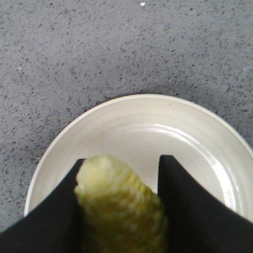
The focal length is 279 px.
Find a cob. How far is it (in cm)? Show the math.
Pixel: (119, 202)
Opposite edges: (78, 204), (162, 204)
Size in the image = 162 - 78 = 84 px
Real size ~ 2.5 cm
Distance = focal length * real size / size in the image = 279 * 2.5 / 84 = 8.3 cm
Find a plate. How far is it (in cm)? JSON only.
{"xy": [192, 135], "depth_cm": 24.6}
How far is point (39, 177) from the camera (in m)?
0.227
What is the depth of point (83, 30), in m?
0.281
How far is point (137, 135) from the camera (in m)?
0.250
